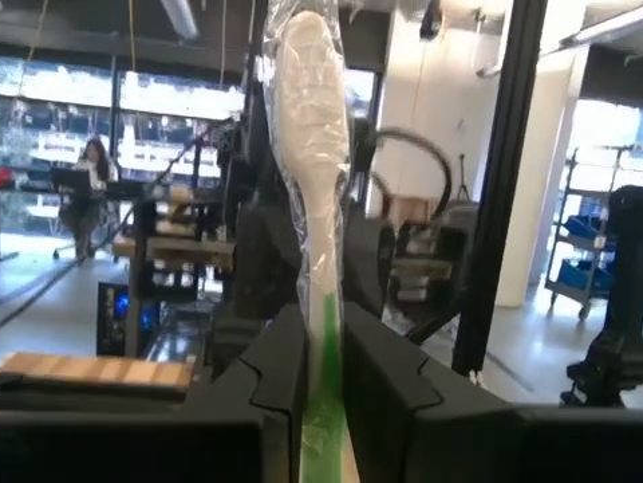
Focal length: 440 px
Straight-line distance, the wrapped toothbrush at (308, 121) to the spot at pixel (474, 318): 24.5 inches.
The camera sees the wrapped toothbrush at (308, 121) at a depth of 3.8 inches.
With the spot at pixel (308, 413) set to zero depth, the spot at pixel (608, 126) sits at 164.8 inches.
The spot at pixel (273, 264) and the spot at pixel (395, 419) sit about 5.9 inches from each other.
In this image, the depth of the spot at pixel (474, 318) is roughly 25.9 inches.
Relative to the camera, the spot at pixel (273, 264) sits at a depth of 8.4 inches.
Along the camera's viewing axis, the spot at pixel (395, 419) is 2.7 inches out.
